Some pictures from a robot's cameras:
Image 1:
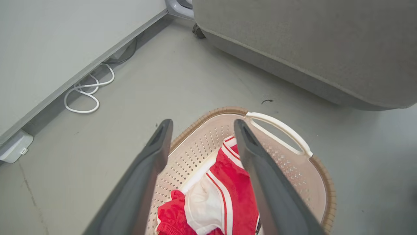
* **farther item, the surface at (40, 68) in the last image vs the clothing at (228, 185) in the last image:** surface at (40, 68) in the last image
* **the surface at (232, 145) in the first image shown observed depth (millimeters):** 332
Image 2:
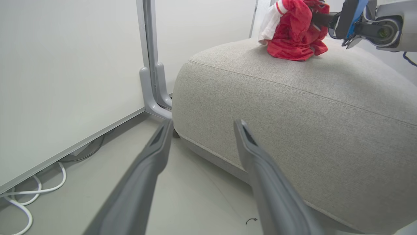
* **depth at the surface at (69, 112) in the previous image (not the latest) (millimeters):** 516
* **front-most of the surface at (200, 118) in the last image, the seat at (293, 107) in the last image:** seat at (293, 107) in the last image
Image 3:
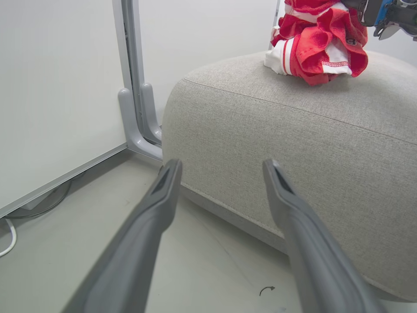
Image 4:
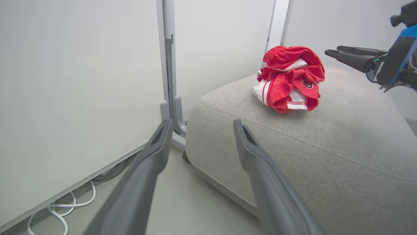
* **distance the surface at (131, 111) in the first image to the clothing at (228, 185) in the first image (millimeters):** 371
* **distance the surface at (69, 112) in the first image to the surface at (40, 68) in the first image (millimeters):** 162
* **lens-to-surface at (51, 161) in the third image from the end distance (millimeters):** 421
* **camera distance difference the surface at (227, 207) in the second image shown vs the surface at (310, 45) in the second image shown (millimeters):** 80
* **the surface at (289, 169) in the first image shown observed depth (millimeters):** 285
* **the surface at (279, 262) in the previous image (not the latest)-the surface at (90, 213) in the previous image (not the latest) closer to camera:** surface at (279, 262) in the previous image (not the latest)
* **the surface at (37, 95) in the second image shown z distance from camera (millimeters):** 351
